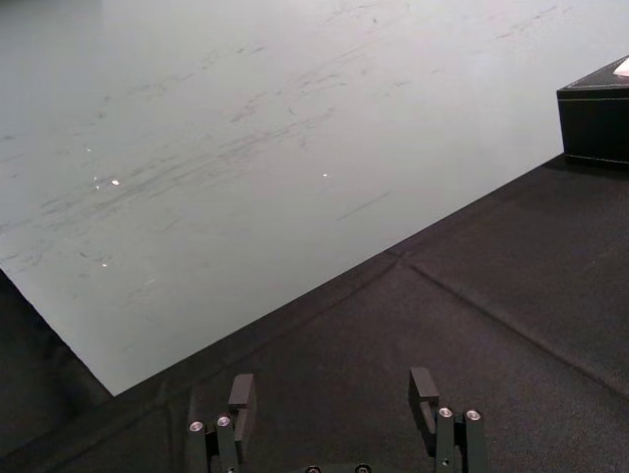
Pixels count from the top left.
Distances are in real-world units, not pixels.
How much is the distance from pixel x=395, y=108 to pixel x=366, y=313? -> 39.2 centimetres
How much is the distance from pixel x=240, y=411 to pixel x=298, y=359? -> 29.8 centimetres
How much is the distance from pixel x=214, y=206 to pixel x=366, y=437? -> 44.2 centimetres
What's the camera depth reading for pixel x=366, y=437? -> 32.1 centimetres
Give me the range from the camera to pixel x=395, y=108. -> 69.2 centimetres
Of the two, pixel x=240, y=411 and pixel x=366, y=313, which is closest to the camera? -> pixel x=240, y=411
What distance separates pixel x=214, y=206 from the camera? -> 65.0 centimetres
